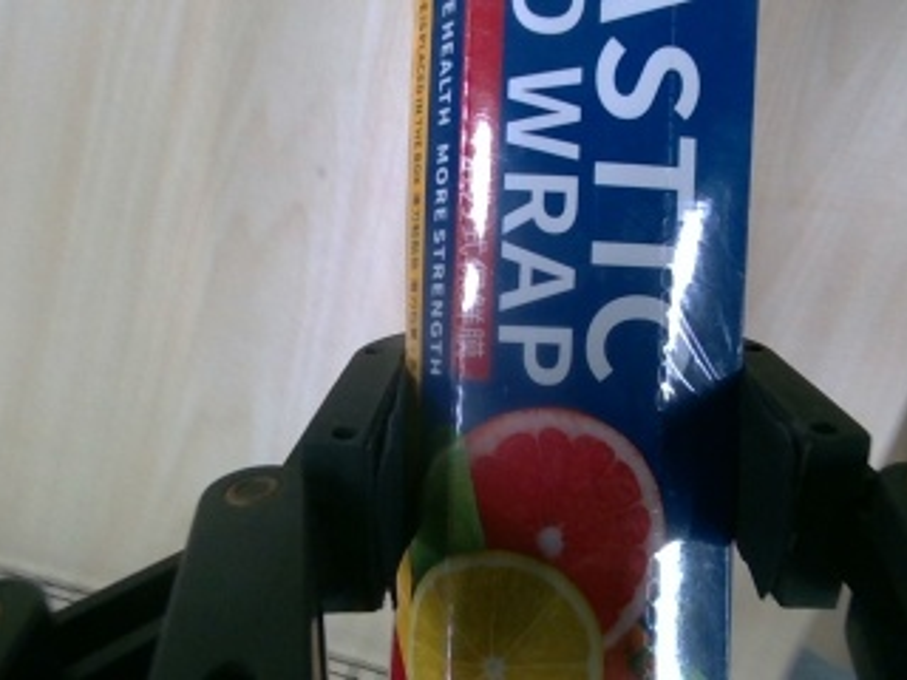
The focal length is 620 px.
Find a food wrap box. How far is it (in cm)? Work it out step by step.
Pixel: (585, 97)
Opposite edges: (410, 333), (738, 345)
Apparent size = sqrt((738 - 410)^2 + (345 - 333)^2) = 328 px
Physical size: about 4.6 cm
Distance from the camera = focal length * physical size / apparent size = 620 * 4.6 / 328 = 8.7 cm
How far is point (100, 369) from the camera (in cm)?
23.0
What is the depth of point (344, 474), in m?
0.072
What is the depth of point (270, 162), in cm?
21.7
